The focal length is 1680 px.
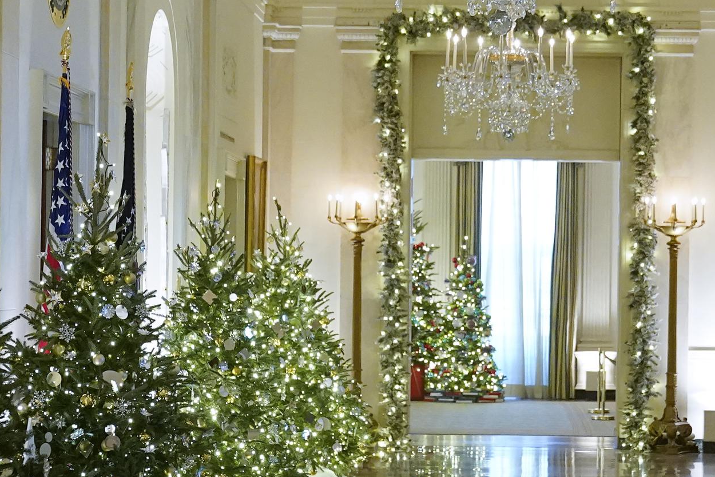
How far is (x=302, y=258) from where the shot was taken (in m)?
17.1

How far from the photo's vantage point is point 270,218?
56.2 ft

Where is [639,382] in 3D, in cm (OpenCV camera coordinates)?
(286, 146, 1683)

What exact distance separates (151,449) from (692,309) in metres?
10.6

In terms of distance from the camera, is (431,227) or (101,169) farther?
(431,227)

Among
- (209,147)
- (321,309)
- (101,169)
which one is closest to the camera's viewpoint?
(101,169)

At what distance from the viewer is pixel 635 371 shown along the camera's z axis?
1682 centimetres

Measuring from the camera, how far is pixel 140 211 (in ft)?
37.1

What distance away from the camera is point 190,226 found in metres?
12.7

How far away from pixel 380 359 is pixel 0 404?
12.0 m

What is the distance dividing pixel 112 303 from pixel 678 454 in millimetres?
9957

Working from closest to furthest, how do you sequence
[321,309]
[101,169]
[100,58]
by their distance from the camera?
[101,169] → [100,58] → [321,309]

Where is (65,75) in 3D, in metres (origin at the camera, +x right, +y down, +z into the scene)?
(-1.59, -0.89, 9.46)

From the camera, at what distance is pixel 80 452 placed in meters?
6.81

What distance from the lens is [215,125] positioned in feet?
46.3

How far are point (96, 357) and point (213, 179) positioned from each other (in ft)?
21.9

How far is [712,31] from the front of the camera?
17.2 m

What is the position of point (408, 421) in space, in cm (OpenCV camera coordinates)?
(53, 192, 1758)

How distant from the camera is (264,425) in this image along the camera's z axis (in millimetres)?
10420

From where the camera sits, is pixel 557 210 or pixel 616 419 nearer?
pixel 616 419

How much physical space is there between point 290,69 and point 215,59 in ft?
11.0

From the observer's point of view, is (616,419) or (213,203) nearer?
(213,203)

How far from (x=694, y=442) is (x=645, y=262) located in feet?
6.17
